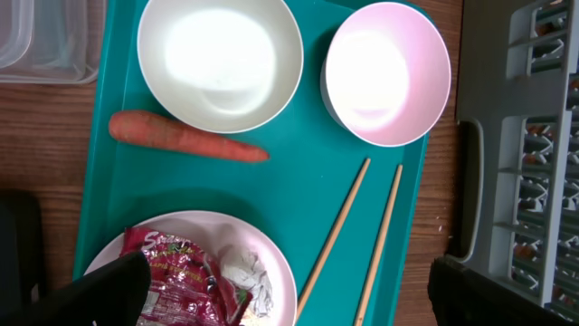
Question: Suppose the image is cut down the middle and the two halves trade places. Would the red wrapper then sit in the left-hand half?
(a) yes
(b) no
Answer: b

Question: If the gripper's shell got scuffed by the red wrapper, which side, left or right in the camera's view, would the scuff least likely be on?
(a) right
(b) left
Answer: a

